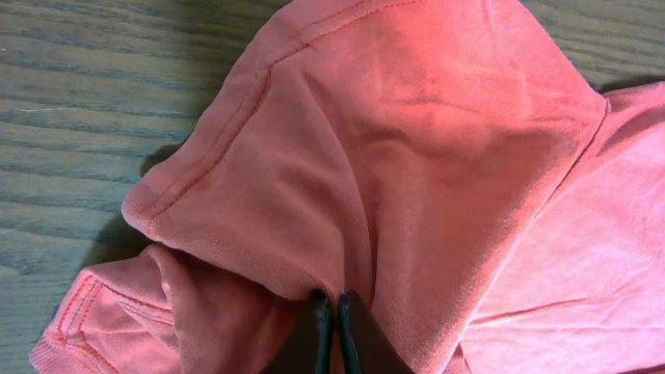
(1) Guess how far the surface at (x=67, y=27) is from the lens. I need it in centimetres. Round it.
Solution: Somewhere near 12 cm.
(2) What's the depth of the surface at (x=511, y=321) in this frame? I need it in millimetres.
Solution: Somewhere near 218 mm.
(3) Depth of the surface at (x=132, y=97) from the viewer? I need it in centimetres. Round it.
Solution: Close to 13 cm.
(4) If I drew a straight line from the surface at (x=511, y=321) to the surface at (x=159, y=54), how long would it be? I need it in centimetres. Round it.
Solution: They're about 25 cm apart.
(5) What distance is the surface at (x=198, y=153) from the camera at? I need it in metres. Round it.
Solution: Around 0.14 m.
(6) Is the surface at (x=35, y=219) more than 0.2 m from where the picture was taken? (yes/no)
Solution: No.
